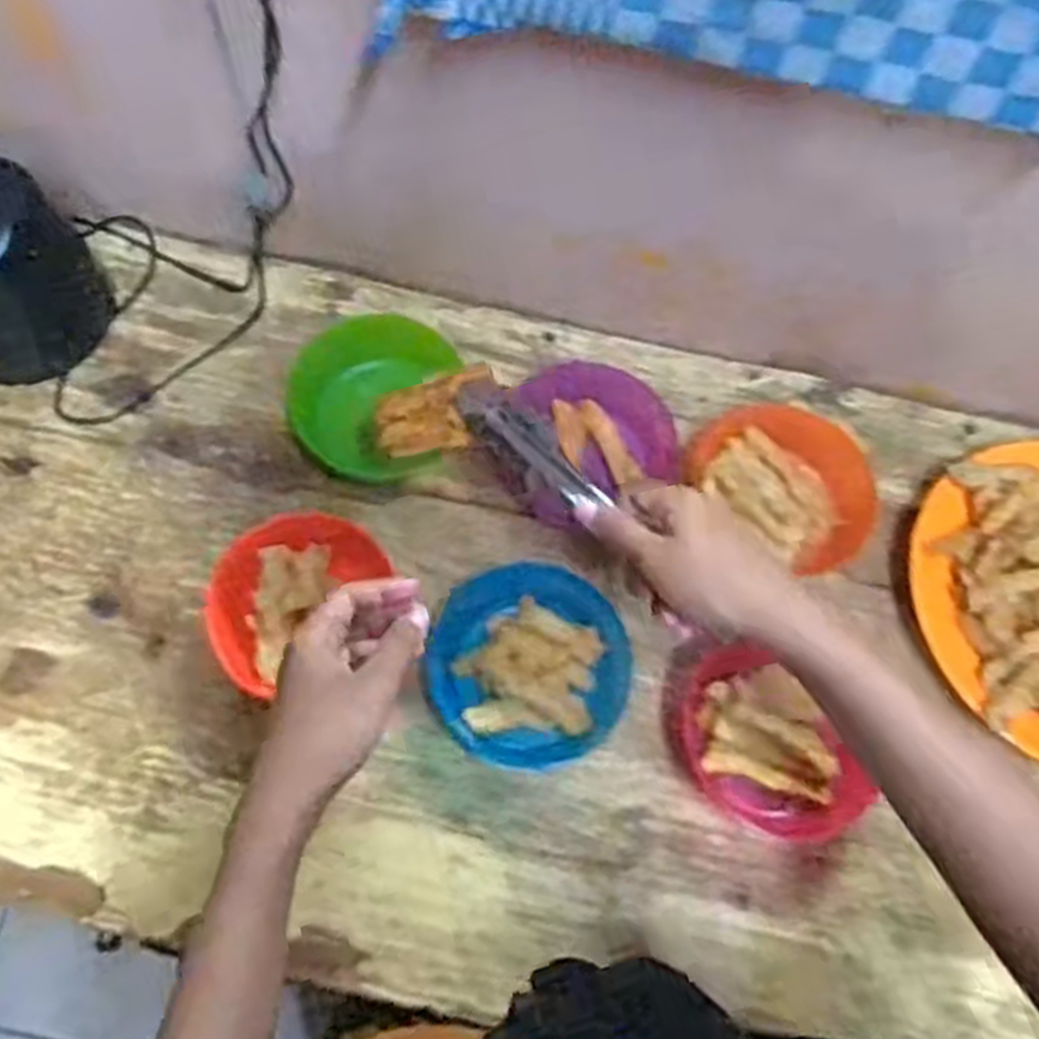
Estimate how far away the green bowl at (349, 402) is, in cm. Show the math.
Edge pixels: (290, 368), (462, 368)
Actual size ≈ 11.7 cm
Apparent size = 462 - 290 = 172 px
Focal length ≈ 1010 px
Distance from the camera = focal length × actual size / apparent size = 1010 × 11.7 / 172 = 68.7 cm
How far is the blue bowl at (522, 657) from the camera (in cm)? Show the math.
Edge pixels: (420, 668), (633, 668)
Actual size ≈ 13.0 cm
Apparent size = 633 - 420 = 213 px
Distance from the camera = focal length × actual size / apparent size = 1010 × 13.0 / 213 = 61.6 cm
